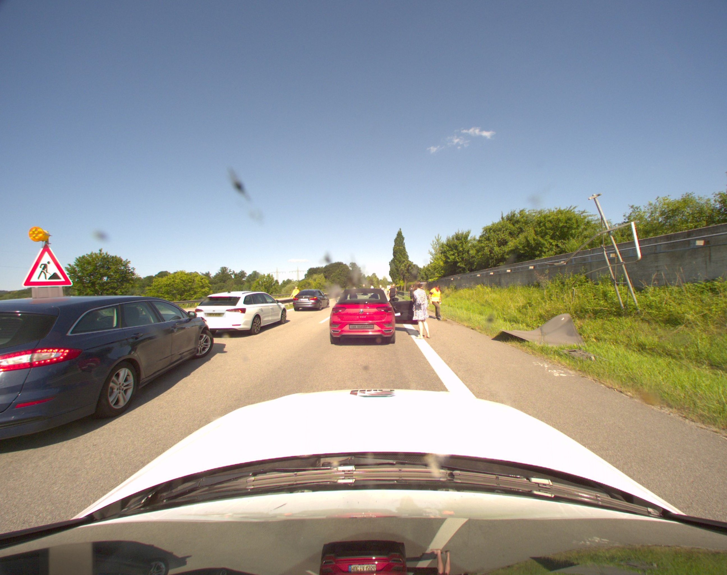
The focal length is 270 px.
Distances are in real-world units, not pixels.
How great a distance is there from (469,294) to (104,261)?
129 feet

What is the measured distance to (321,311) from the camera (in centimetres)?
1791

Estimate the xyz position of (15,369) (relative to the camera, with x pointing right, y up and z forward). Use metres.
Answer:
(-3.23, -0.75, 2.48)

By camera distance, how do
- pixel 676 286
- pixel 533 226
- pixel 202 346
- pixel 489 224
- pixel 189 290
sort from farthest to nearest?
pixel 189 290 → pixel 489 224 → pixel 533 226 → pixel 676 286 → pixel 202 346

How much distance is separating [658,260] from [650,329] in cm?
299

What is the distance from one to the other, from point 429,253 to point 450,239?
13400mm

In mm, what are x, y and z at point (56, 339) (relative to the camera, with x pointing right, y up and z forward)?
(-3163, -541, 2758)

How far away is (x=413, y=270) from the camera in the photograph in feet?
173

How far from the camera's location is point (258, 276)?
71.0m

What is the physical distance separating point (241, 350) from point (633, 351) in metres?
9.15

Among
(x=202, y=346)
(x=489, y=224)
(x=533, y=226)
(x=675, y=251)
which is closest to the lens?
(x=202, y=346)

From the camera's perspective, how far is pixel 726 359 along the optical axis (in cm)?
486

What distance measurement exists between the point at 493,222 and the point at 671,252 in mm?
14432

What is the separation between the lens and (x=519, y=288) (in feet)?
48.4

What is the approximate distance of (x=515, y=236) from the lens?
20.4 m

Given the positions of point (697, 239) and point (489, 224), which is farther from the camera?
point (489, 224)

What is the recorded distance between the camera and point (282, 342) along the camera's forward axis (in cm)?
770

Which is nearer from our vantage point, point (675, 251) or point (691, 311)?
point (691, 311)

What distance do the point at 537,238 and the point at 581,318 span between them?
814cm

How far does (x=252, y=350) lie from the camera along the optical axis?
679cm

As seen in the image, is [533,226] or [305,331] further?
[533,226]

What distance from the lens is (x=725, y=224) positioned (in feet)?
21.9

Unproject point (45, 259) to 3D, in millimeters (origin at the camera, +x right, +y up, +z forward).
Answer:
(-7878, 629, 6625)
